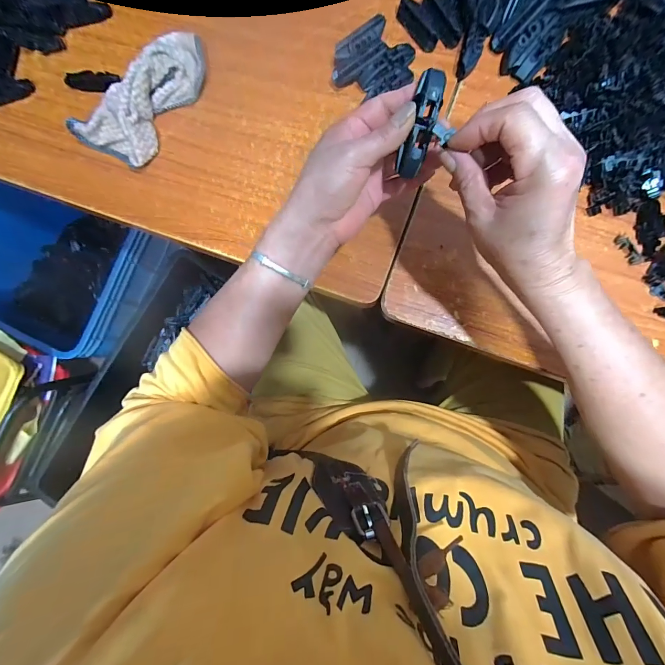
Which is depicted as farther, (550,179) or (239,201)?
(239,201)

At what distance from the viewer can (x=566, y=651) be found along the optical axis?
0.572 ft

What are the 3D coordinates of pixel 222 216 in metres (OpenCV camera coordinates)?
(-0.134, -0.141, 0.409)

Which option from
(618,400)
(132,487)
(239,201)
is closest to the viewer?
(132,487)

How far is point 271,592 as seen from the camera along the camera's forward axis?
174 millimetres

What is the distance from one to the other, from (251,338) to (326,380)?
19.6 cm

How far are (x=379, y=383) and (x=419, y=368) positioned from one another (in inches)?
4.71

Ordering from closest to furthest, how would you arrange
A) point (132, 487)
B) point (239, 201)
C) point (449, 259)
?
point (132, 487) < point (449, 259) < point (239, 201)

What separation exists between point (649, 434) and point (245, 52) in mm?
583

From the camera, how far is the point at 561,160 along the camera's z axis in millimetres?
195

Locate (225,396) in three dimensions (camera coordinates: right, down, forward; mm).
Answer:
(-95, 57, 298)

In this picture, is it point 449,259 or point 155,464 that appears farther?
point 449,259

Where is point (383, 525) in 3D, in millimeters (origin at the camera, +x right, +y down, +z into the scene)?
(33, 125, 217)

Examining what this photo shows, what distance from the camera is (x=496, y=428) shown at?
41.4 centimetres

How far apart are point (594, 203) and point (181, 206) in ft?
1.551

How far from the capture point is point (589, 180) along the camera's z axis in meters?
0.359

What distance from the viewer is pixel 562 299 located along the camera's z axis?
235mm

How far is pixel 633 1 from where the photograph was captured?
0.368 m

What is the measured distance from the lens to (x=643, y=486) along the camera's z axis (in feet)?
0.808

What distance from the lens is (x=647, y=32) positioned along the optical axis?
358 millimetres

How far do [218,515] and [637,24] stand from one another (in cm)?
60.9

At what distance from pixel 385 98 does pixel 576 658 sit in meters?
0.379

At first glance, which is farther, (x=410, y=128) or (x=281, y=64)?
(x=281, y=64)
